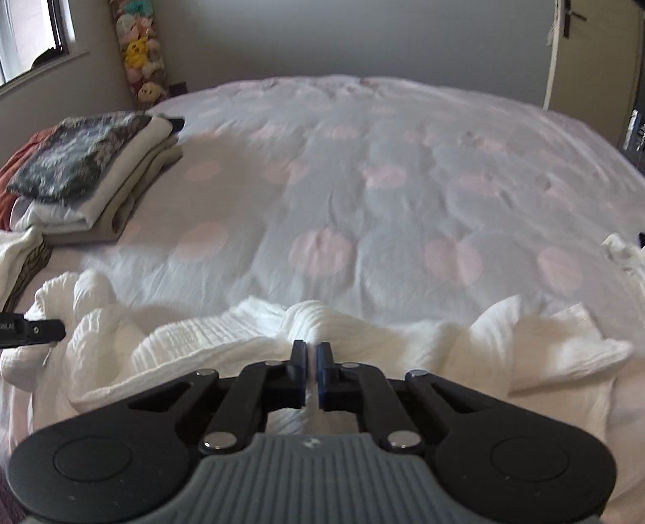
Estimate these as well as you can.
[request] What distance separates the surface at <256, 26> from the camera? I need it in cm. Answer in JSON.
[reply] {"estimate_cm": 141.2}
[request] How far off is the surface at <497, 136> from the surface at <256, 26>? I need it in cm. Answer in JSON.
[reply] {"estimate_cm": 156.9}
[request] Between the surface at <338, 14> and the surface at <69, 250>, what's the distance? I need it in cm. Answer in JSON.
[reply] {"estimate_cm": 170.2}
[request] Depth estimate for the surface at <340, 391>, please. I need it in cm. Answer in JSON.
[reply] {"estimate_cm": 8.9}
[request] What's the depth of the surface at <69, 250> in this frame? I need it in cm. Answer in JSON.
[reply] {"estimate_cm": 38.3}
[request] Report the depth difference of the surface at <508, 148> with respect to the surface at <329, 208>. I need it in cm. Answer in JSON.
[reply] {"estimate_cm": 13.0}
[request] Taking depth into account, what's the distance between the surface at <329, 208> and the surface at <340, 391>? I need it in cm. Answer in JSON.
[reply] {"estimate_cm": 33.0}
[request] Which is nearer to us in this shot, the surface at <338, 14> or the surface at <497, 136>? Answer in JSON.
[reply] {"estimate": "surface at <497, 136>"}
